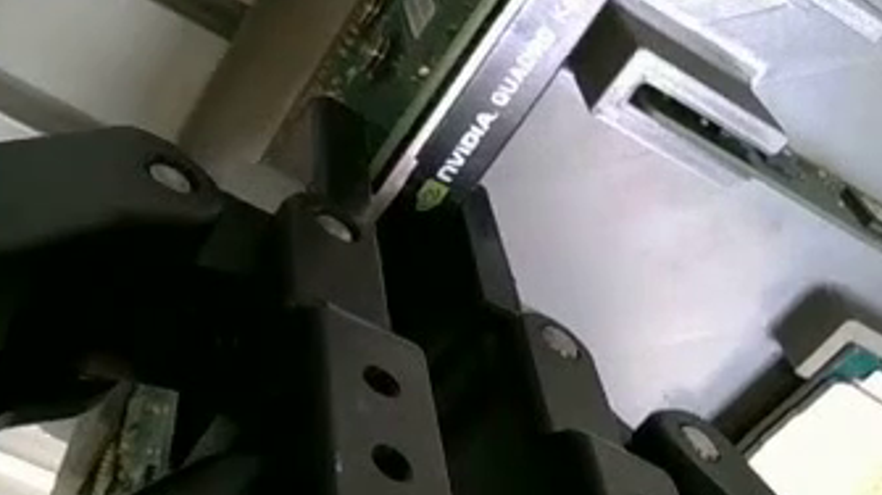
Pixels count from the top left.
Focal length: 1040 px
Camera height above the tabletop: 20.1cm.
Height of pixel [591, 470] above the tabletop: 12.9cm.
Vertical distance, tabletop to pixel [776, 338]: 0.0cm.
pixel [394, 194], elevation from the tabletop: 7.9cm.
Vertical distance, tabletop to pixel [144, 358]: 10.9cm.
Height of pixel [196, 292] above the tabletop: 10.6cm.
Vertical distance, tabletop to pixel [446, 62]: 7.8cm.
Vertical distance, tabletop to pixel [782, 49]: 0.0cm.
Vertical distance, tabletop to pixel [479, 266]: 8.7cm.
